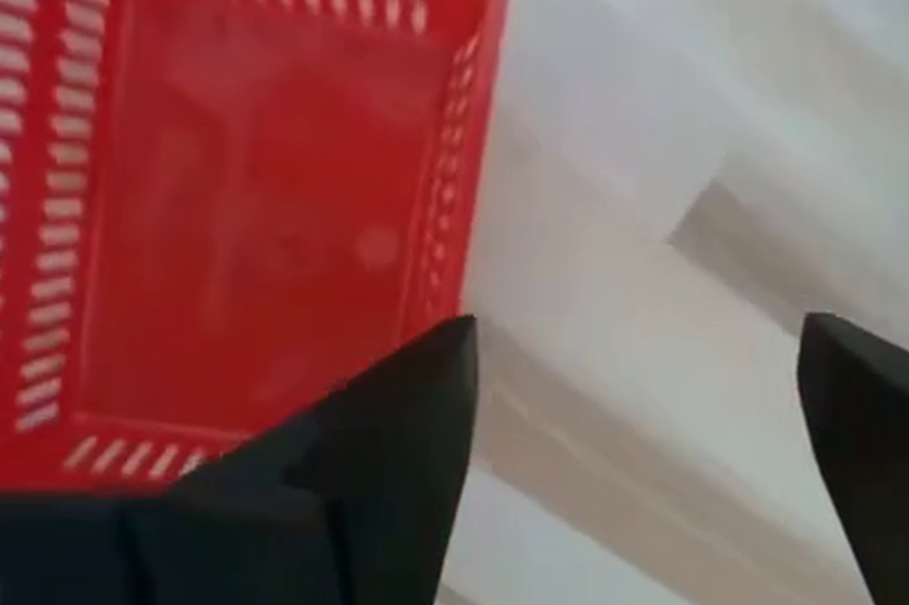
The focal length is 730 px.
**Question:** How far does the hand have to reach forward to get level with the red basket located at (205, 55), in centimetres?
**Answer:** 11.5cm

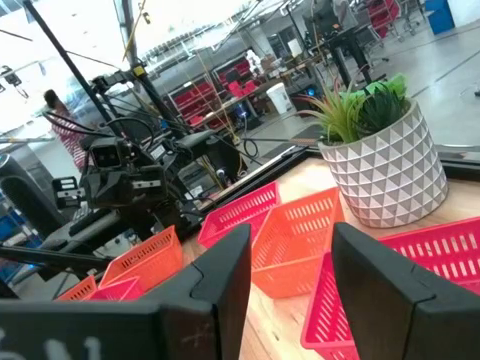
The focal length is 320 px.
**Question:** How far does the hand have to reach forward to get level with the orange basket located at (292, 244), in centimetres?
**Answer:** 32.1cm

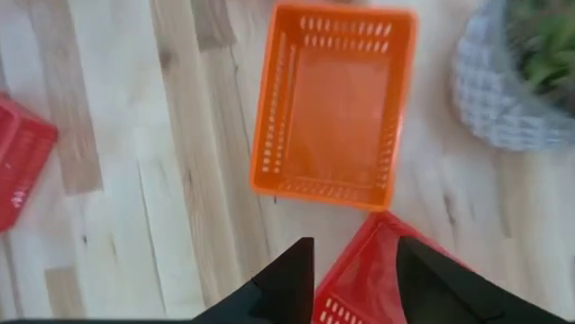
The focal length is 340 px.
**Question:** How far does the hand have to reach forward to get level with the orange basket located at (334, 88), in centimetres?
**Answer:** 25.4cm

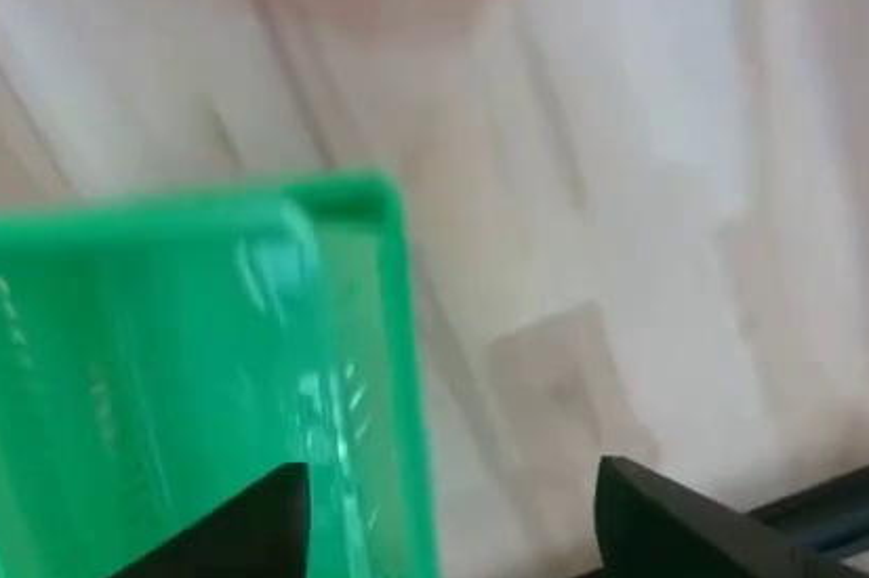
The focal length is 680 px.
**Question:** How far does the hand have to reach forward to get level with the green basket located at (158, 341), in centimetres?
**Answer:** 12.1cm

